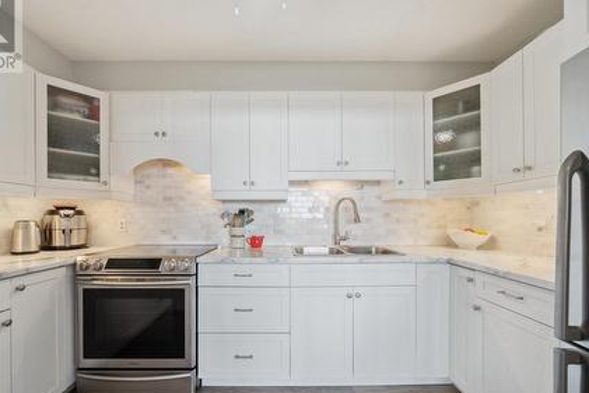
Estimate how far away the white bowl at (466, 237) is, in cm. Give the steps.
Opposite edges: (447, 235), (492, 238)
True size ≈ 36.2 cm
Size in the image = √((492 − 447)² + (238 − 235)²) = 45 px
Focal length ≈ 330 px
Depth = focal length × true size / size in the image = 330 × 36.2 / 45 = 265.5 cm
